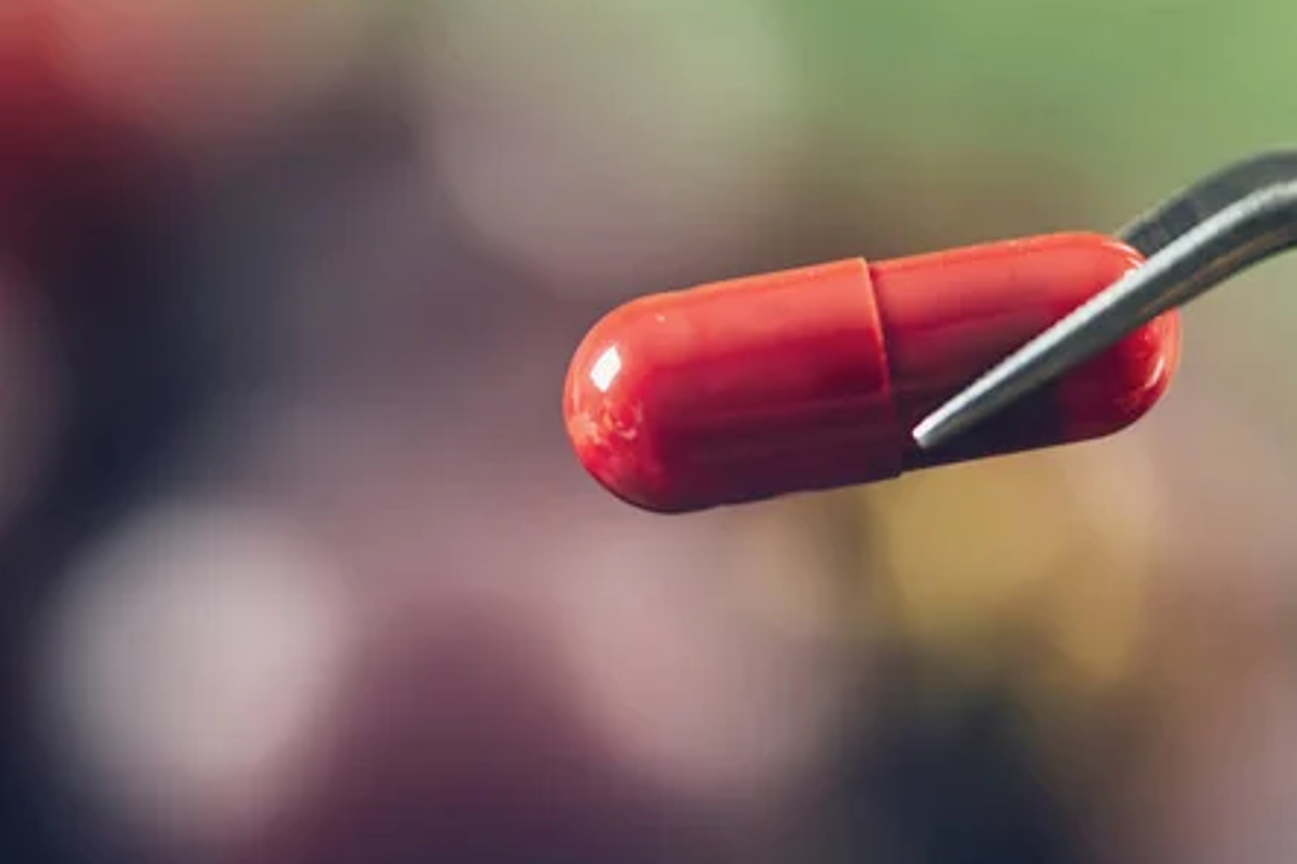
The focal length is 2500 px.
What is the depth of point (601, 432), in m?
0.08
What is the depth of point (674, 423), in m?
0.08
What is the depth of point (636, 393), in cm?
8.1
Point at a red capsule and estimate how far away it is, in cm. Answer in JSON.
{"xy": [844, 370], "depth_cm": 8.1}
